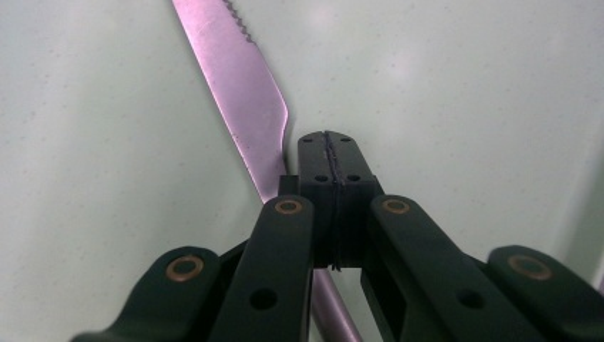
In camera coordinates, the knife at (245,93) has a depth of 11.0 centimetres.
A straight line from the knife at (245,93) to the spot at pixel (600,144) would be 13.3 centimetres long.
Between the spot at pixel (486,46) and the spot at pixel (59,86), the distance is 15.5 centimetres.
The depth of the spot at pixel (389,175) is 11.5 centimetres.
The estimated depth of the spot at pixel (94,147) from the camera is 10.8 centimetres.
